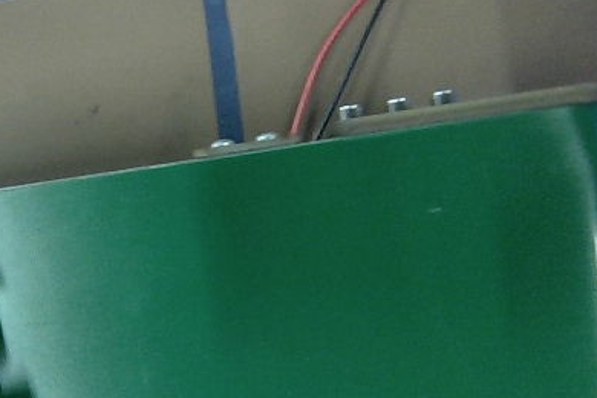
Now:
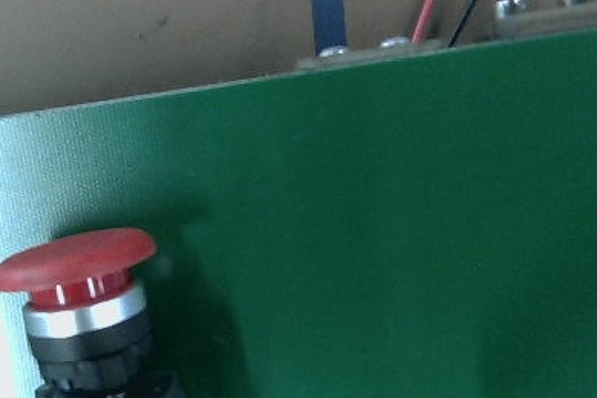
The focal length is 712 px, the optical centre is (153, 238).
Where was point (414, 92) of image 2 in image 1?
[278, 177]
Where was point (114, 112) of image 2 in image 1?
[51, 192]
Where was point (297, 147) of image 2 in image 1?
[193, 219]
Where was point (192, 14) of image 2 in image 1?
[117, 105]
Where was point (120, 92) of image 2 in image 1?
[59, 168]
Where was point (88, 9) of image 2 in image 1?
[31, 101]
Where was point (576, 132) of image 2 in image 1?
[398, 206]
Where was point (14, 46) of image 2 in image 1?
out of view
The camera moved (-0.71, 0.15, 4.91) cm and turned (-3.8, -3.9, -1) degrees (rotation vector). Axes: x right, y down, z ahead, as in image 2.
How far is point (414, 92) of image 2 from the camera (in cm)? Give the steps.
Match in image 1: (278, 177)
Lens distortion: small
Without the rotation = (278, 177) rotated by (3.8, 3.9, 1) degrees = (331, 131)
Shift in x = 331 - 414 = -83 px
Pixels from centre = 331 - 153 = 178 px
Depth = (focal length * move right - pixels from centre * move ahead) / shift = (712 * (-0.71) - 178 * 4.91) / (-83) = (-505.52 - 873.98) / (-83) = -1379.5 / (-83) = 16.6 cm
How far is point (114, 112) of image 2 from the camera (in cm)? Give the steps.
Match in image 1: (51, 192)
Lens distortion: small
Without the rotation = (51, 192) rotated by (3.8, 3.9, 1) degrees = (101, 143)
Shift in y = 143 - 112 = 31 px
Pixels from centre = 143 - 238 = -95 px
Depth = (focal length * move down - pixels from centre * move ahead) / shift = (712 * 0.15 - (-95) * 4.91) / 31 = (106.8 - (-466.45)) / 31 = 573.25 / 31 = 18.5 cm
